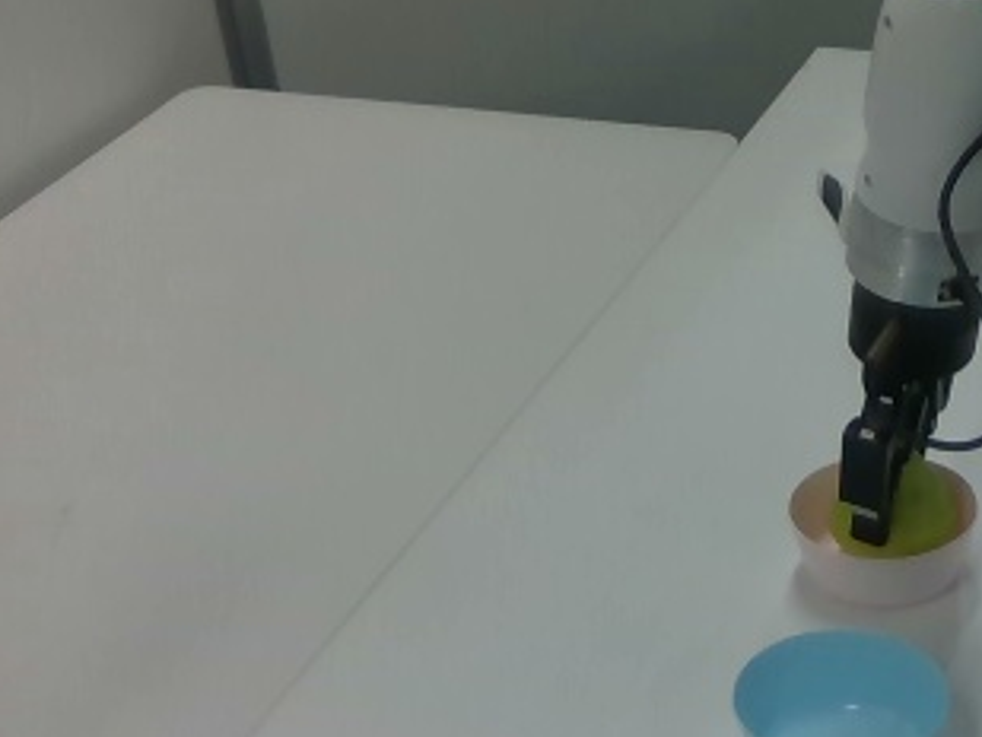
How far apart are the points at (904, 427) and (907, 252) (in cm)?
12.5
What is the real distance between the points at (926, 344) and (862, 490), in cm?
10.0
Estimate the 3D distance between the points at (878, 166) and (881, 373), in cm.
12.4
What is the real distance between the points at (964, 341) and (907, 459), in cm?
8.1
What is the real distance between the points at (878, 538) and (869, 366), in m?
0.119
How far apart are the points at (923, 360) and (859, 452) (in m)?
0.062
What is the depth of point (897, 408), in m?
1.091
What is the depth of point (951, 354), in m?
1.074
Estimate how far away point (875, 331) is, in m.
1.070
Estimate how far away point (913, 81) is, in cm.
96.2
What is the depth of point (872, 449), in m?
1.078
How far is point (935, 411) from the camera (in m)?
1.152
